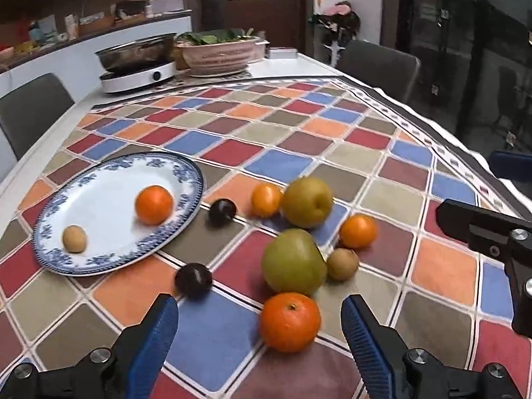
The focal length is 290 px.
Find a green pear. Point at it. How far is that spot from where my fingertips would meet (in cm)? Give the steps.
Where the fingertips would meet: at (259, 300), depth ≈ 13.1 cm
Green pear: at (292, 264), depth ≈ 19.4 cm
Ahead = object depth − fingertip depth = 19.4 − 13.1 = 6.3 cm
Right of the fingertips ≈ 2.2 cm
Down from the fingertips ≈ -0.8 cm
Total distance = √(ahead² + right² + down²) = √(6.3² + 2.2² + (-0.8)²) = 6.7 cm
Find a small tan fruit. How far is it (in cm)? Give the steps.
Location: (342, 262)
Edges: (334, 280), (349, 249)
Size in pixels = √((349 − 334)² + (280 − 249)²) = 34 px
Real size ≈ 2.7 cm
Depth = focal length × real size / size in pixels = 290 × 2.7 / 34 = 23.0 cm
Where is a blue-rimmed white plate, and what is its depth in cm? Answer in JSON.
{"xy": [96, 200], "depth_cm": 32.0}
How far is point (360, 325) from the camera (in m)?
0.095
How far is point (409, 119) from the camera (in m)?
0.508
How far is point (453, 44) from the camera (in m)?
1.105
